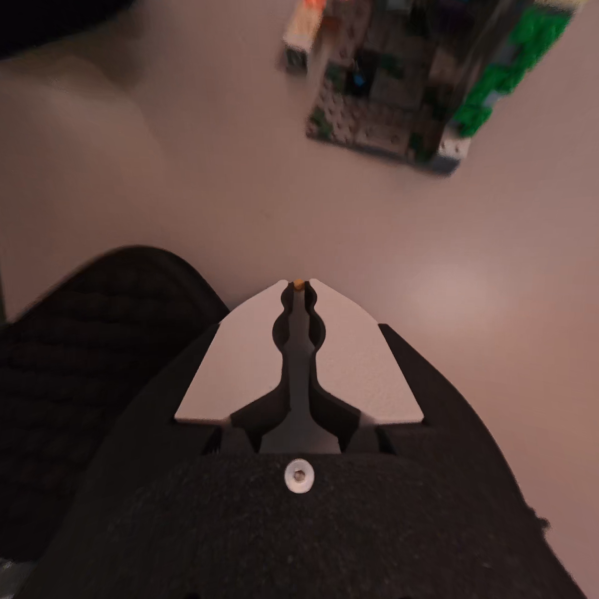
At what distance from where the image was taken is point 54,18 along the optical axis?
0.173 meters

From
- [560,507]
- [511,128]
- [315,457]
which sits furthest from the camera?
[511,128]

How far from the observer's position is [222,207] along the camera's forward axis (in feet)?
0.548

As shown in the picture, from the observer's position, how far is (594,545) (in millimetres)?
139

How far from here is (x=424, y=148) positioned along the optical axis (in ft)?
0.517

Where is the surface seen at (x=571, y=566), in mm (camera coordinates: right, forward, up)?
(149, 138, -147)

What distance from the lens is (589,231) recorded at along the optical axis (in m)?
0.154

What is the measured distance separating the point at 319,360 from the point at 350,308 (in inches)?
1.26

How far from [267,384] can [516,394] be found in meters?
0.160

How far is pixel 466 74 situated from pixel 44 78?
28.1cm

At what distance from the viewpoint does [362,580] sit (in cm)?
3.8

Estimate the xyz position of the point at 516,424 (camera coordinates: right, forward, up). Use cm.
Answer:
(12.6, 14.6, -7.3)

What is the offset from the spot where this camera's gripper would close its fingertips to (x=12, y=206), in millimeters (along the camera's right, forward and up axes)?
(-199, 30, 56)

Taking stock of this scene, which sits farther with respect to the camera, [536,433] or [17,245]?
[17,245]

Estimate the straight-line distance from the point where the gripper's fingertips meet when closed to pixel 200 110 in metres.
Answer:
0.142

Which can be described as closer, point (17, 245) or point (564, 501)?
point (564, 501)

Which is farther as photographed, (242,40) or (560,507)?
(242,40)

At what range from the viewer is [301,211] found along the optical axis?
164 millimetres

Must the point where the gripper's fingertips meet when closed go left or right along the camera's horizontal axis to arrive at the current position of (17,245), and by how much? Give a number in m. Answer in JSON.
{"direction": "left", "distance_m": 0.192}

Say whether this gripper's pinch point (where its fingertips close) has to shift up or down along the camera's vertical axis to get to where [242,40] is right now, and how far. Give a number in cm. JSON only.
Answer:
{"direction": "up", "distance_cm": 17.2}

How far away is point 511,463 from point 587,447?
4.3 centimetres

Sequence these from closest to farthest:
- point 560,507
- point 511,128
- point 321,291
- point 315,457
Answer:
point 315,457 → point 321,291 → point 560,507 → point 511,128

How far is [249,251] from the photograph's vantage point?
0.537 feet

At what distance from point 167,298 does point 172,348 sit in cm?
2.9

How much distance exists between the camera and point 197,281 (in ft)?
0.505

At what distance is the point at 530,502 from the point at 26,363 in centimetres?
29.7

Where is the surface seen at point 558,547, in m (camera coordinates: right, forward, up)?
(0.144, 0.139, -0.137)
